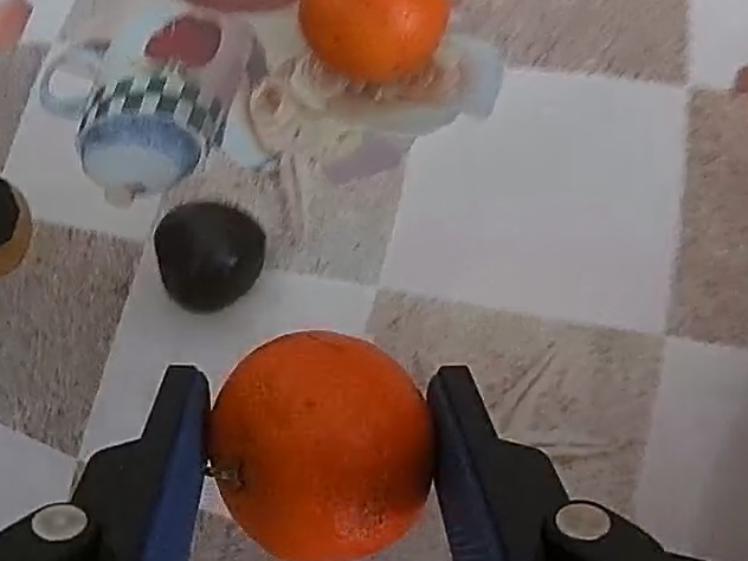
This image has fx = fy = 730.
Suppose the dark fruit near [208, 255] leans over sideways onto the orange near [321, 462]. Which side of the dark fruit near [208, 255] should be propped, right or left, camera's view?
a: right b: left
a: right

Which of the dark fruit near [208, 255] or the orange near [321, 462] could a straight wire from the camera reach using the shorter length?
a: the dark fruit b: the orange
b: the orange

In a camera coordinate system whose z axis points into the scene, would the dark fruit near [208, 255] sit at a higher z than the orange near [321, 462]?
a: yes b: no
a: yes

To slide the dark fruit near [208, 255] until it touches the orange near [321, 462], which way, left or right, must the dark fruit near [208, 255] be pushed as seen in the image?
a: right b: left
a: right

